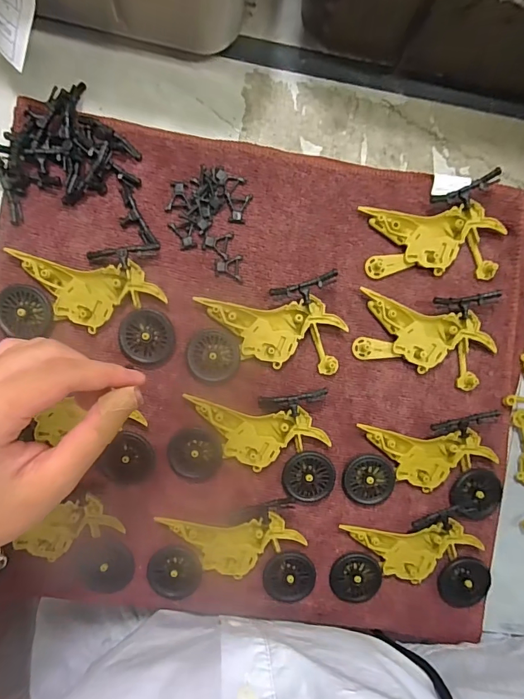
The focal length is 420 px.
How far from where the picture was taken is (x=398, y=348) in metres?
0.317

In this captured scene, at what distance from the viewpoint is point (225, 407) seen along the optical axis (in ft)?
0.989

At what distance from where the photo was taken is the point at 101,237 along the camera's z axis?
0.308 meters

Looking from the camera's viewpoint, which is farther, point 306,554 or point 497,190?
point 497,190

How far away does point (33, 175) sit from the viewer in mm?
300

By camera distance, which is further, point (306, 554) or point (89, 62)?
point (89, 62)

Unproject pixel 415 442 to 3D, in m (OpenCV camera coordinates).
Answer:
(0.114, 0.071, 0.313)

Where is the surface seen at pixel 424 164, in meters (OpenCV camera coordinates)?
(0.122, -0.135, 0.345)

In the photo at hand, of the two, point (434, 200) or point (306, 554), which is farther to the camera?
point (434, 200)

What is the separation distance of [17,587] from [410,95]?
699 mm

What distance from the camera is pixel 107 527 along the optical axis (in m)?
0.283

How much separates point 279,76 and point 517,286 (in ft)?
0.763

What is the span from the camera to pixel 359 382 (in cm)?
31.8

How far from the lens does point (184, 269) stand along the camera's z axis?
312mm

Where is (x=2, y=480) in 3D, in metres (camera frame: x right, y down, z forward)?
(-0.111, 0.057, 0.173)

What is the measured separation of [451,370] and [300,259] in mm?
142

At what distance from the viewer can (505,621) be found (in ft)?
1.058

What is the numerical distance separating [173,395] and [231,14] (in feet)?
0.813

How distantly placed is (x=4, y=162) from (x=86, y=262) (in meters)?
0.077

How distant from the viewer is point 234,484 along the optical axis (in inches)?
11.93

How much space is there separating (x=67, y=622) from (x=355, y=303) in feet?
1.292
